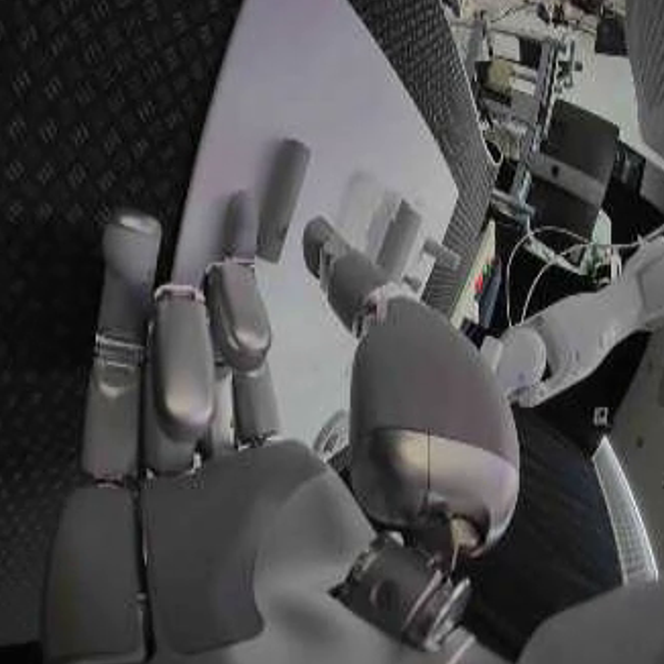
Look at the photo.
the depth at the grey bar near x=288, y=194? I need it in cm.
~12.1 centimetres
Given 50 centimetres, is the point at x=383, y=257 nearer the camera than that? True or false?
true
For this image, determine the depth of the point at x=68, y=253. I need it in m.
~0.069 metres
